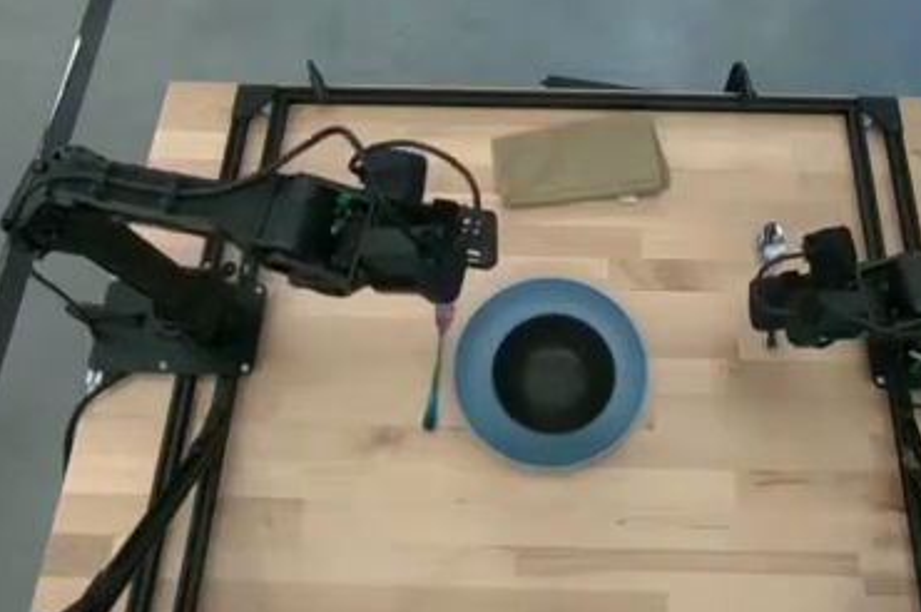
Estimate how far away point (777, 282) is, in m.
0.94
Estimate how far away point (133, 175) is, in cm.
63.4
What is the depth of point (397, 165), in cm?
72.3
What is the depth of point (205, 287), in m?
0.91
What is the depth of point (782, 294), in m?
0.93
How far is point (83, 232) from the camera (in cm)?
71.8
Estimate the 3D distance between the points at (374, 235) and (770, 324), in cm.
50.9
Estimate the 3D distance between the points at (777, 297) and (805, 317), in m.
0.10
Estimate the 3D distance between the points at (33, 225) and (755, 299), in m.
0.73
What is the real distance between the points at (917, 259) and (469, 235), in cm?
45.3
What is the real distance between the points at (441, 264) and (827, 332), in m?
0.42
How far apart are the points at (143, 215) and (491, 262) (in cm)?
29.3
